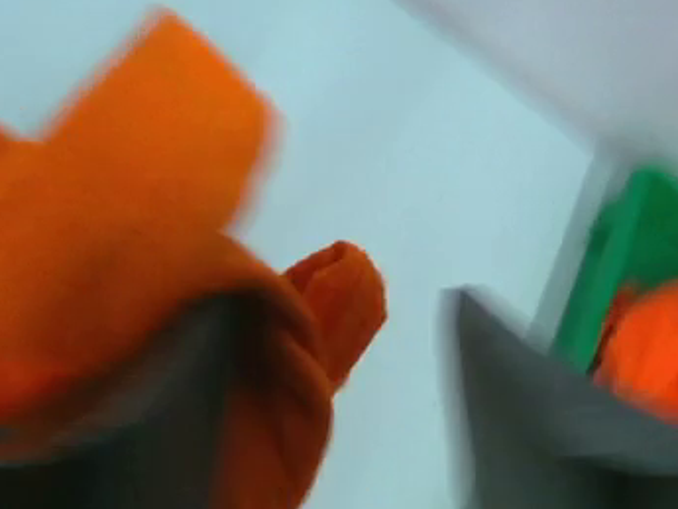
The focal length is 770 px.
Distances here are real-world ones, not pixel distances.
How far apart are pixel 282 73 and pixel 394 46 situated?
9.8 centimetres

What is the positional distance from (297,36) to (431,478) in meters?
0.33

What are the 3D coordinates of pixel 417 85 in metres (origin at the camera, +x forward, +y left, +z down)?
(0.592, -0.061, -0.132)

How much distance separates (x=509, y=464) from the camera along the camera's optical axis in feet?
0.31

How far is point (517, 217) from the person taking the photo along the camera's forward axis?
1.945 feet

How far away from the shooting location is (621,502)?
0.06 meters

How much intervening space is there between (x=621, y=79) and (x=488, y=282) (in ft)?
0.65

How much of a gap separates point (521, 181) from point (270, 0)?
0.24 meters

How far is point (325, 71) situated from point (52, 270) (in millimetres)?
469

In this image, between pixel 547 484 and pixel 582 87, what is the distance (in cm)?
59.3

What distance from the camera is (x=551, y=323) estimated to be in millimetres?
583

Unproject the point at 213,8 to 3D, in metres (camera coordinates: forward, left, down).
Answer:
(0.550, 0.091, -0.179)

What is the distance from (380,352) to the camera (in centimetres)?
53.3

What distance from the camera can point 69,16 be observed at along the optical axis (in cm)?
51.3

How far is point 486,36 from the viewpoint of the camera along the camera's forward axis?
61.4 cm

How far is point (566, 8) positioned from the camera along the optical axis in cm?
56.9

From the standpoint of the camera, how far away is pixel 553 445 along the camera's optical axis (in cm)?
7.8

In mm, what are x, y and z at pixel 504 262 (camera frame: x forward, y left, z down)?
(580, -124, 5)
